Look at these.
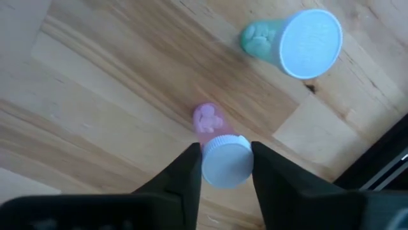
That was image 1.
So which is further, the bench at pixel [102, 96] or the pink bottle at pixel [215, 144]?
the bench
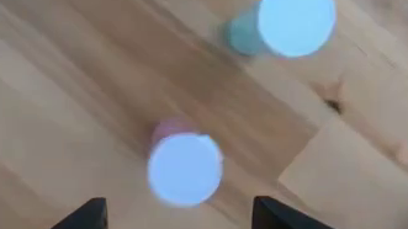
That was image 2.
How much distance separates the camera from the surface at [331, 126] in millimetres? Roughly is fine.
220 millimeters
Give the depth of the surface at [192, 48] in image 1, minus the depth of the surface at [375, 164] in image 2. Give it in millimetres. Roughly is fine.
-89 millimeters
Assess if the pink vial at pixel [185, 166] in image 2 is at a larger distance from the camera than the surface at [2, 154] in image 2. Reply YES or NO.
NO
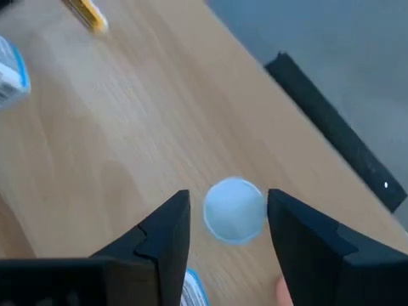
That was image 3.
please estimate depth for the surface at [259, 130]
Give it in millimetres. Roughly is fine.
179 millimeters
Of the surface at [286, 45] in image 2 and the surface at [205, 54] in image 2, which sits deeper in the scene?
the surface at [205, 54] in image 2
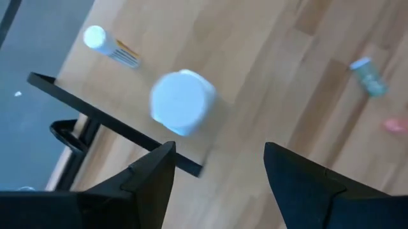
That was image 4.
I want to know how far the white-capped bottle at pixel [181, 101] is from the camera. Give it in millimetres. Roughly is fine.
143 millimeters
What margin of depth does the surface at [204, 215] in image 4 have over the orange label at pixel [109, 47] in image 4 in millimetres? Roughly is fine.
207 millimeters
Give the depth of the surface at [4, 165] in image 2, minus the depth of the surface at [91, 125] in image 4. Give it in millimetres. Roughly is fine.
-187 millimeters
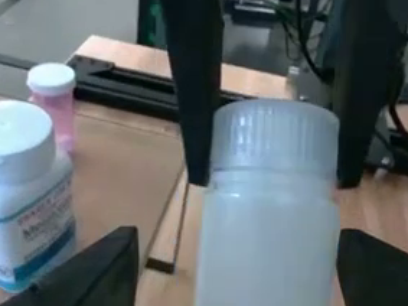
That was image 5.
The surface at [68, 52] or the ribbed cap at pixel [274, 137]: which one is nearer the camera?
the ribbed cap at pixel [274, 137]
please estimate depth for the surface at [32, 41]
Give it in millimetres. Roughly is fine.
2485 millimeters
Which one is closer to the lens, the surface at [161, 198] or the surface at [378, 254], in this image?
the surface at [378, 254]
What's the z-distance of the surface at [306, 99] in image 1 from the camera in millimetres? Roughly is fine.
164 millimeters
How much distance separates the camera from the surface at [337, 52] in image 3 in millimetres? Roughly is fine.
1182 millimeters
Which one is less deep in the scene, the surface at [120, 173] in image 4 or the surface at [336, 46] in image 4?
the surface at [120, 173] in image 4
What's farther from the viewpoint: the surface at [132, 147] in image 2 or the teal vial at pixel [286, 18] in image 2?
the surface at [132, 147] in image 2
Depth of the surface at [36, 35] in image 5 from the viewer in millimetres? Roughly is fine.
2534 millimeters
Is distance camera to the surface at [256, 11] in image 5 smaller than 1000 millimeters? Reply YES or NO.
NO
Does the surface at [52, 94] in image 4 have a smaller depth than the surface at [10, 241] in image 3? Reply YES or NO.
YES
